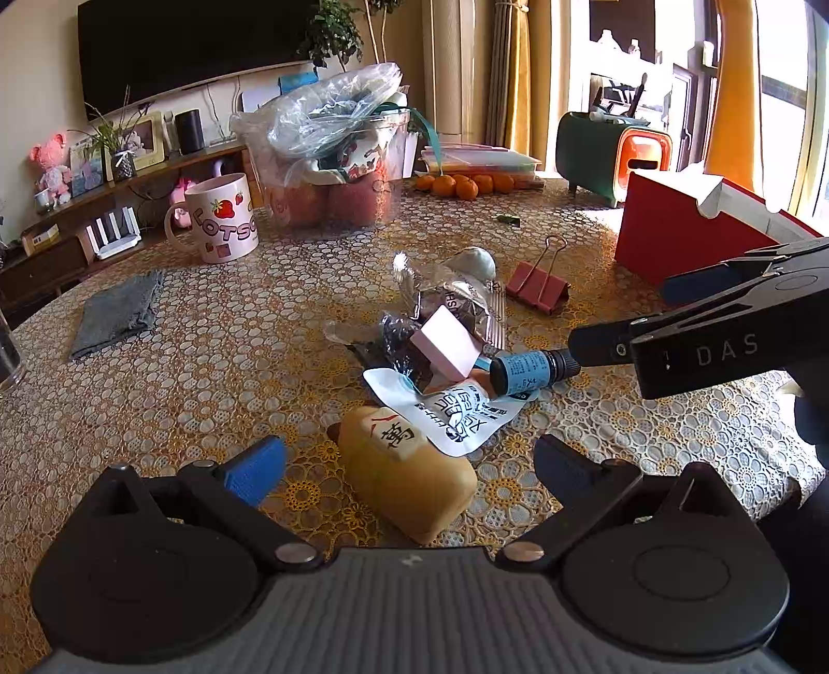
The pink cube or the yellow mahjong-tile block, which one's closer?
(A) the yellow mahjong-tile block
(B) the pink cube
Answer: (A)
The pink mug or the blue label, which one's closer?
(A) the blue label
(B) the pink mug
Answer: (A)
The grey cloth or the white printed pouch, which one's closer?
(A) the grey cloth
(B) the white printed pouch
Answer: (B)
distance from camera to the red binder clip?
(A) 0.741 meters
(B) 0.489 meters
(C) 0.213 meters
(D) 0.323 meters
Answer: (D)
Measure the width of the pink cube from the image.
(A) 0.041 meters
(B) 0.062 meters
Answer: (A)
